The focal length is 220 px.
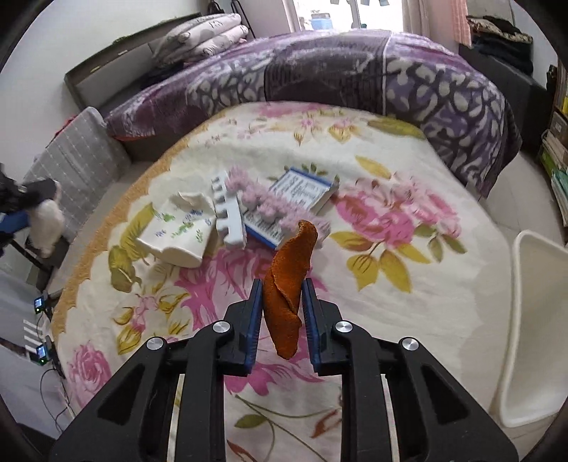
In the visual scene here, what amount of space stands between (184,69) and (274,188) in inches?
59.11

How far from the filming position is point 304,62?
35.6 cm

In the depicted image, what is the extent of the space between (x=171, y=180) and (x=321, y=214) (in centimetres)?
26.0

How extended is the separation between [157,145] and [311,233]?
0.989 metres

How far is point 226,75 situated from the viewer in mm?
449

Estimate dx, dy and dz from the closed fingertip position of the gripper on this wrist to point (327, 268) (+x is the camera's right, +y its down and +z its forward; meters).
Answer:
(0.036, -0.005, 0.057)

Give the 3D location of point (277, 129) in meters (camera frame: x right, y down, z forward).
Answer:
(-0.010, -0.163, 0.321)

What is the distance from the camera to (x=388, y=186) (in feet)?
0.721

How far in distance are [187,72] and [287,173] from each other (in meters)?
1.074

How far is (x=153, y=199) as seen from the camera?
0.310m

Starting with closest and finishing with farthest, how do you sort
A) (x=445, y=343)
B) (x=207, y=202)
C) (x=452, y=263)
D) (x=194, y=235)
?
(x=445, y=343) → (x=452, y=263) → (x=194, y=235) → (x=207, y=202)

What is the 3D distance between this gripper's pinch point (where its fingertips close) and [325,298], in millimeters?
56

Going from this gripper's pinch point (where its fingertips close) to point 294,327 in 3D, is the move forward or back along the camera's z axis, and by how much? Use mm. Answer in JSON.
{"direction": "back", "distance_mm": 28}

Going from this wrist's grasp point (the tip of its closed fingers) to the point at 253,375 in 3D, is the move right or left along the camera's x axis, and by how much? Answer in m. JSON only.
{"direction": "left", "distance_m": 0.025}

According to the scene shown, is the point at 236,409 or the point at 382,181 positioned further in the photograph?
the point at 382,181

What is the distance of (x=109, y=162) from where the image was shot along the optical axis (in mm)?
946

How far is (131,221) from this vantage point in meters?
0.295

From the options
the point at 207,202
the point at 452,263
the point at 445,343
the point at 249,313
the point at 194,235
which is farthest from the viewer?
the point at 207,202

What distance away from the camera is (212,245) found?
0.228 m

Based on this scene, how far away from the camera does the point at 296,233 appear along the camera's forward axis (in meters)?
0.181

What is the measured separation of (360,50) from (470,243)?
1.441 feet

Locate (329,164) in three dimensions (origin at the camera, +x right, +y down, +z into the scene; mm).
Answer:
(55, -81, 251)

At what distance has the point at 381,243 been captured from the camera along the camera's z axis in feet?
0.613

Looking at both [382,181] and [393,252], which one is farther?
[382,181]

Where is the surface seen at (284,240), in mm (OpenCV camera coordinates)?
(1, 7, 188)

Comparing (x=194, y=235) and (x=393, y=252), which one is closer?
(x=393, y=252)
